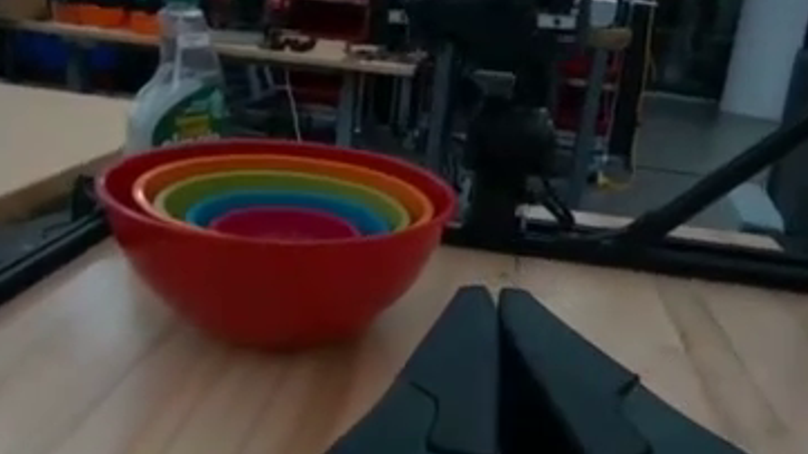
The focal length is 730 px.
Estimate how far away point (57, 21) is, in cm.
297.5
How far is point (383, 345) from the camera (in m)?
0.556
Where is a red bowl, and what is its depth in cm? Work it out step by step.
Location: (285, 296)
Edges: (119, 246), (437, 246)
Size in the image = 437 - 119 = 318 px
Actual size ≈ 21.2 cm
Depth = focal length · actual size / size in the image = 730 · 21.2 / 318 = 48.7 cm
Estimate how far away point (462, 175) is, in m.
0.773
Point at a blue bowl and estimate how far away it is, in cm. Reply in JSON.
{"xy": [209, 206], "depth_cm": 59.6}
